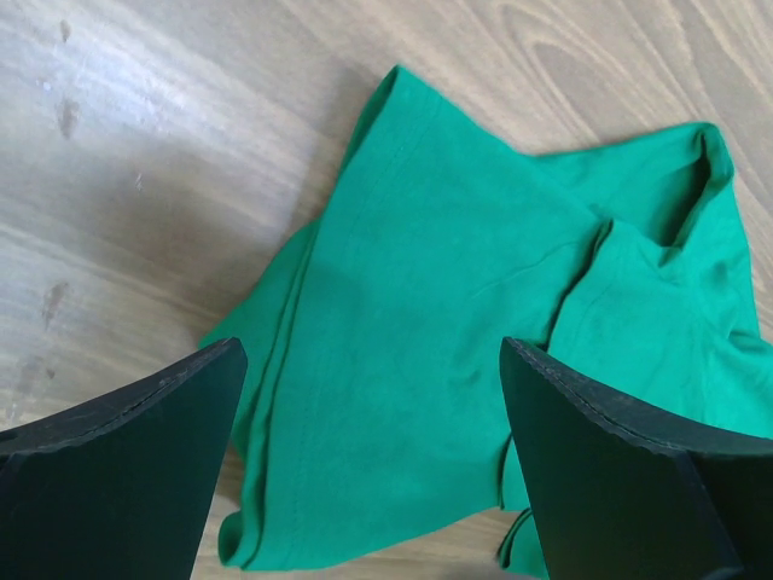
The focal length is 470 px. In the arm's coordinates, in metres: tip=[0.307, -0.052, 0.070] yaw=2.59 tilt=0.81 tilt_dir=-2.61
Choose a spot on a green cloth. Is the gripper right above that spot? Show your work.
Green cloth: at (435, 361)
Where the gripper would land: (325, 317)
Offset right in the picture ≈ 0.056 m
Offset up in the picture ≈ -0.030 m
Picture right, in the arm's axes = (cos(yaw), sin(yaw)) = (cos(2.59), sin(2.59)) = (-0.852, 0.524)
Picture up, in the arm's axes = (-sin(yaw), cos(yaw)) = (-0.524, -0.852)
Move = offset right * picture right + offset up * picture up = 0.056 * (-0.852, 0.524) + (-0.030) * (-0.524, -0.852) = (-0.032, 0.055) m
New position = tip + move = (0.307, -0.052) + (-0.032, 0.055) = (0.275, 0.003) m
Distance to move = sqrt((-0.032)^2 + 0.055^2) = 0.064 m
Lined up (within 0.02 m)? 0.064 >= 0.02, so no
